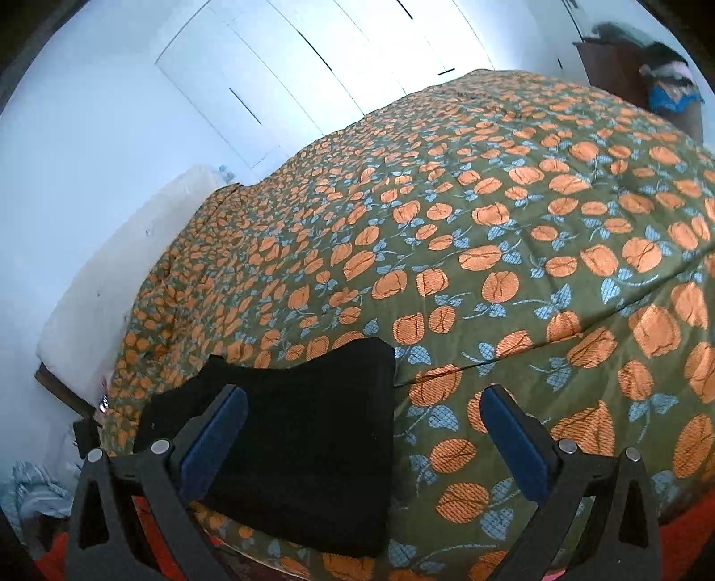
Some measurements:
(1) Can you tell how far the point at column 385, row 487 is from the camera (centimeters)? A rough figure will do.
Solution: The camera is 15 cm from the point at column 385, row 487.
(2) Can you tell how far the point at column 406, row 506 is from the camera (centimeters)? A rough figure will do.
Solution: The camera is 14 cm from the point at column 406, row 506.
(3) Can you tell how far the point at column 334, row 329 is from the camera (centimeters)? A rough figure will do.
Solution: The camera is 32 cm from the point at column 334, row 329.
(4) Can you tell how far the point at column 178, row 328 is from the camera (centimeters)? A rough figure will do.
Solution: The camera is 81 cm from the point at column 178, row 328.
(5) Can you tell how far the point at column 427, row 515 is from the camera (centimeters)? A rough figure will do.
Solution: The camera is 13 cm from the point at column 427, row 515.
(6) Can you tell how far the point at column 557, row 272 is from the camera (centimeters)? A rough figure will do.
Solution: The camera is 19 cm from the point at column 557, row 272.
